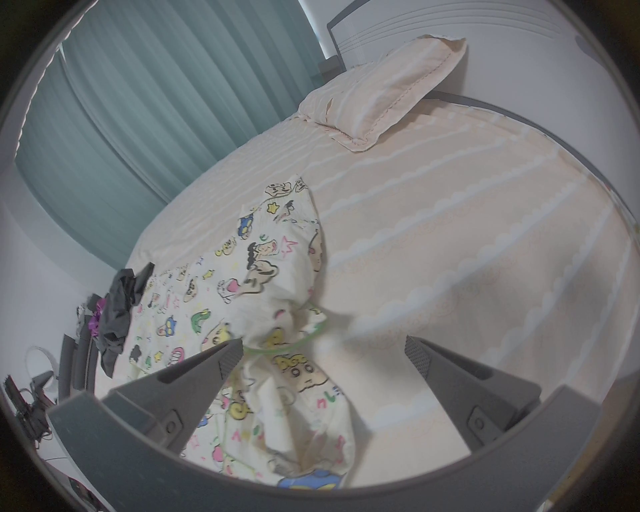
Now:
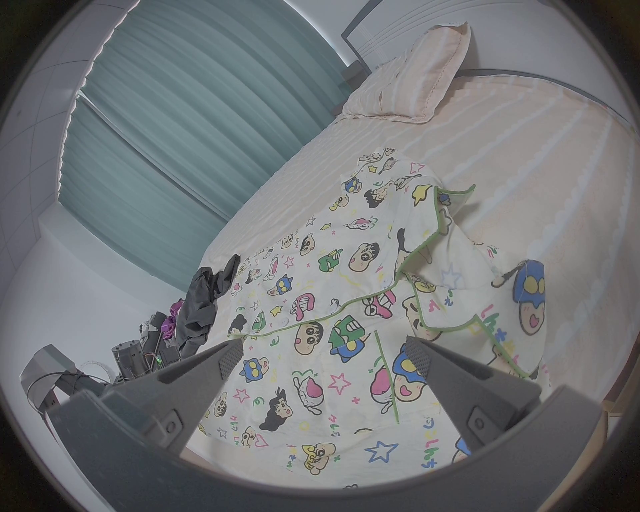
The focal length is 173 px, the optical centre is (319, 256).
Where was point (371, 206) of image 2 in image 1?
[248, 267]
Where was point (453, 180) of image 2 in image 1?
[341, 265]
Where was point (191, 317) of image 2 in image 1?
[108, 325]
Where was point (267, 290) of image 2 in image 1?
[157, 327]
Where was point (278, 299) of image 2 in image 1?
[163, 342]
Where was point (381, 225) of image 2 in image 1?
[239, 306]
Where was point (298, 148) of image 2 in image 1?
[250, 136]
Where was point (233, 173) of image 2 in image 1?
[179, 152]
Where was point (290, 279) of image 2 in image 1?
[174, 323]
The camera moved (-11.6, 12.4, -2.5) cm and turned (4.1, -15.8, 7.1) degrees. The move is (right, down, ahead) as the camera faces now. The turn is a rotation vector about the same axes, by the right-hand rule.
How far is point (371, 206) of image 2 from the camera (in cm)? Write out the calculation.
Match in image 1: (248, 267)
Lens distortion: small
Corrected for the turn = (248, 267) rotated by (-4.1, 15.8, -7.1) degrees = (301, 284)
Disparity in y = 284 − 206 = 78 px
Pixels from centre = 284 − 256 = 28 px
Depth = (focal length × move down − pixels from centre × move ahead) ÷ disparity = (173 × 12.4 − 28 × (-2.5)) ÷ 78 = (2145.2 − (-70)) ÷ 78 = 2215.2 ÷ 78 = 28.4 cm
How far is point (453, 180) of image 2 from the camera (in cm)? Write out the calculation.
Match in image 1: (341, 265)
Lens distortion: too large to triangulate
Estimated depth ≈ 19.5 cm
